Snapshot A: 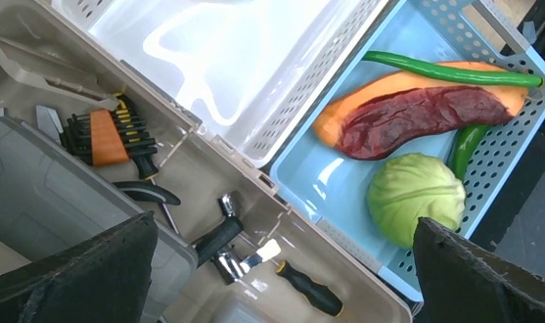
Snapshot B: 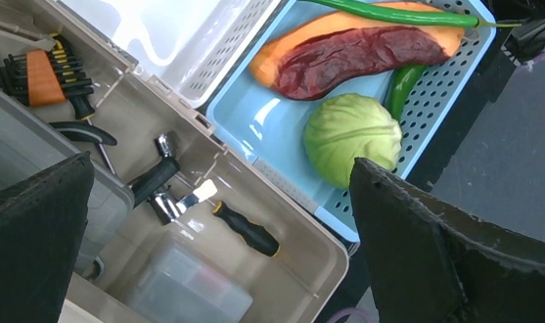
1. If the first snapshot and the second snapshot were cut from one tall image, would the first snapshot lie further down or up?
up
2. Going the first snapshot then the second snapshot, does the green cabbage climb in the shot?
yes
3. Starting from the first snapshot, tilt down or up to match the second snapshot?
down
